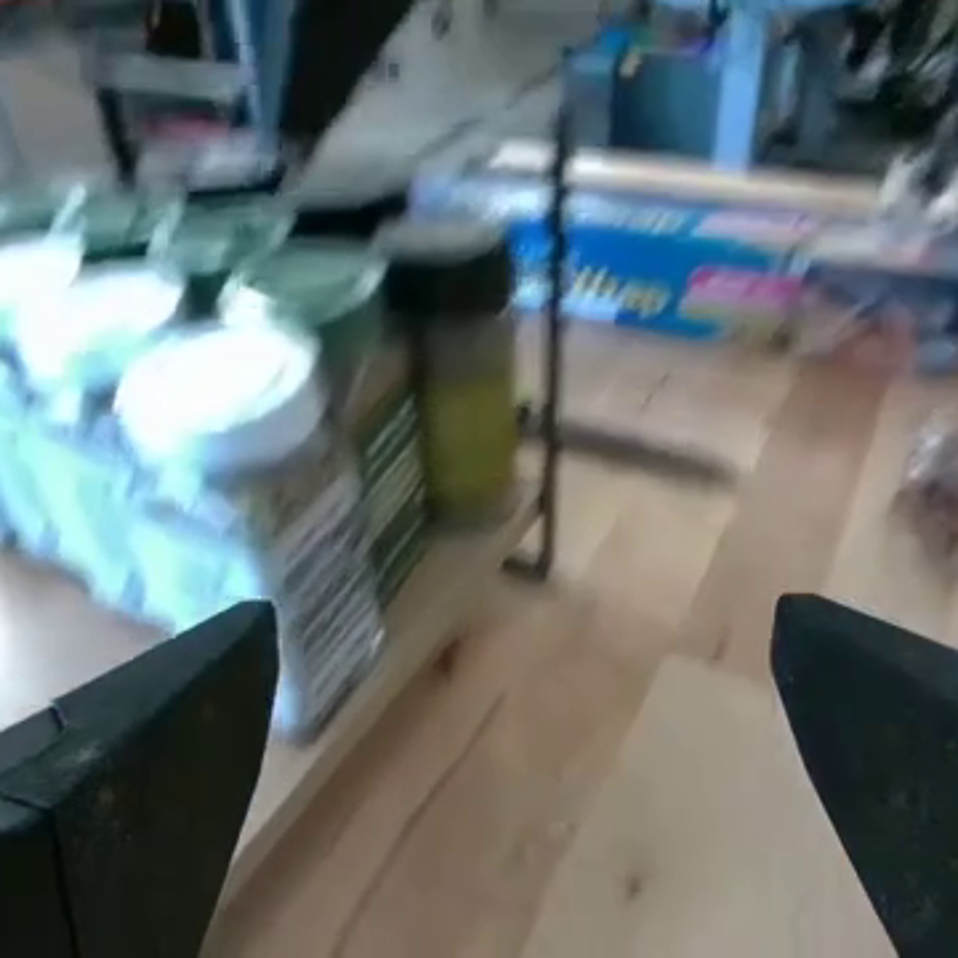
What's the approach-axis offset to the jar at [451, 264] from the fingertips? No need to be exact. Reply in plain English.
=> Along the tool axis, the jar at [451, 264] sits beyond the tool tip by 16 centimetres.
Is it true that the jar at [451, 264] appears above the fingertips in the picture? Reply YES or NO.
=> YES.
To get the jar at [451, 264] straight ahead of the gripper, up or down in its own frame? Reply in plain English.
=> For pointing at the jar at [451, 264], the required vertical shift in the gripper frame is up.
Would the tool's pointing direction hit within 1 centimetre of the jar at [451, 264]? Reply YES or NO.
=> NO
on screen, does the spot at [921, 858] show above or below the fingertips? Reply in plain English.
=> The spot at [921, 858] appears below the fingertips in the picture.
